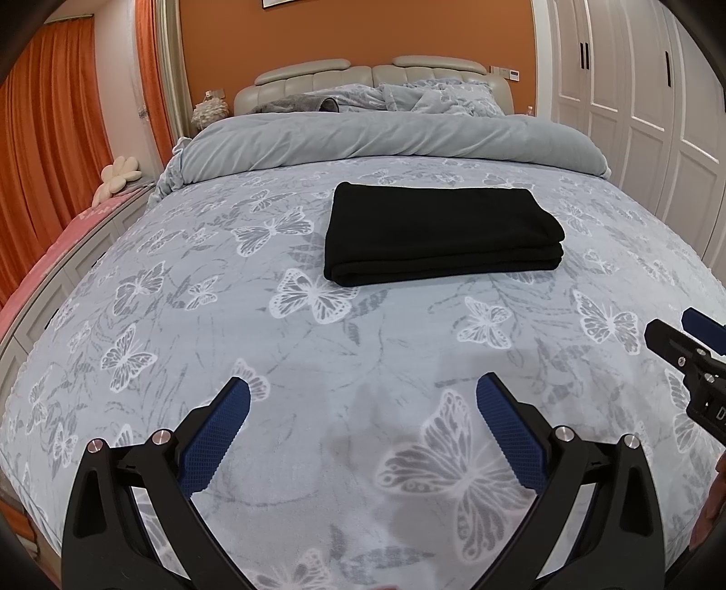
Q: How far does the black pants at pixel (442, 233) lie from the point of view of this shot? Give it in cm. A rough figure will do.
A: About 34 cm.
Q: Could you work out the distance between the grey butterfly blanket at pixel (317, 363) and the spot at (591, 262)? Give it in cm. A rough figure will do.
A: About 43 cm.
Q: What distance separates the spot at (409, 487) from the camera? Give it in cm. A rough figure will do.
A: About 16 cm.
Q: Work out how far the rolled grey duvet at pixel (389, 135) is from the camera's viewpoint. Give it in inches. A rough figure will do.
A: About 31 in.
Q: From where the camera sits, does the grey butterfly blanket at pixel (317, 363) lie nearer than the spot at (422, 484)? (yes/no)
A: No.
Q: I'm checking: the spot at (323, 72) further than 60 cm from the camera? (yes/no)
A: Yes.
